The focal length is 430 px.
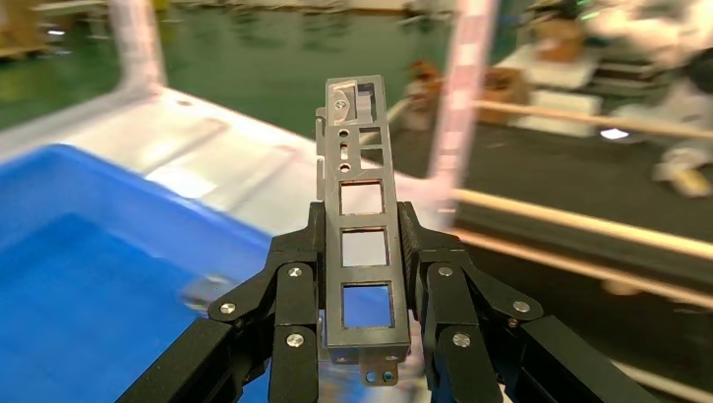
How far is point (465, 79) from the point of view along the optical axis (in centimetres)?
44.9

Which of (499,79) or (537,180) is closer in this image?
(537,180)

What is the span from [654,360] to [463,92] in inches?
41.08

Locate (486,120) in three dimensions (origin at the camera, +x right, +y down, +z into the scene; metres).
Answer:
(0.471, -0.295, 1.593)

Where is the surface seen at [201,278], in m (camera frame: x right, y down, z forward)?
(-0.134, 0.066, 0.359)

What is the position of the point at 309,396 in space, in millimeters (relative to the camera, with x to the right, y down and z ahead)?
(-9, 39, 83)

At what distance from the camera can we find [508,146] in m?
1.383

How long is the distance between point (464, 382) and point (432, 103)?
1.488 metres

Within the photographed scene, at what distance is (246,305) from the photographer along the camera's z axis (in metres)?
0.107

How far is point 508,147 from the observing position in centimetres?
138.3

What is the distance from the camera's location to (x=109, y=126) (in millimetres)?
561

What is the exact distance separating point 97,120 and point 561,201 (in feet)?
3.329

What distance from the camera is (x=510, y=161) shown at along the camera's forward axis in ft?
4.248

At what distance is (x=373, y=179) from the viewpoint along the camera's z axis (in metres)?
0.168

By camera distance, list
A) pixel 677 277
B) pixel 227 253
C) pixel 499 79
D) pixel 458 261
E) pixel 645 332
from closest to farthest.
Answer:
pixel 458 261 → pixel 227 253 → pixel 677 277 → pixel 645 332 → pixel 499 79

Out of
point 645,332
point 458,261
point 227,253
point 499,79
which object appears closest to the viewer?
point 458,261

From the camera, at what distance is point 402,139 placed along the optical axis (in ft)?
4.700

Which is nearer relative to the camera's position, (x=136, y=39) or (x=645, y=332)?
(x=136, y=39)

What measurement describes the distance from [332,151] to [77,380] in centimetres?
25.4

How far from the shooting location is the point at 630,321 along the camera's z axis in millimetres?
1215

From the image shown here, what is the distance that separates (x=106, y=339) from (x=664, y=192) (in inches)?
51.26

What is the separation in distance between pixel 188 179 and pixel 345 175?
1.275 ft

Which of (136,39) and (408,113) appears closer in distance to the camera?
(136,39)
